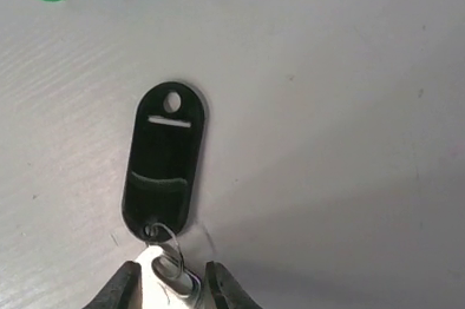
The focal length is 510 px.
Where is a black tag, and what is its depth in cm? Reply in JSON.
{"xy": [164, 160], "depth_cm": 15.4}
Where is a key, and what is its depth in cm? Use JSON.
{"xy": [169, 300], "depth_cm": 15.8}
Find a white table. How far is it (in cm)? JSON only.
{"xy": [440, 166], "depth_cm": 12.5}
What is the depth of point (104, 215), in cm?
16.6
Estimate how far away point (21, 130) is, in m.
0.18
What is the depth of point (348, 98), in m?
0.13
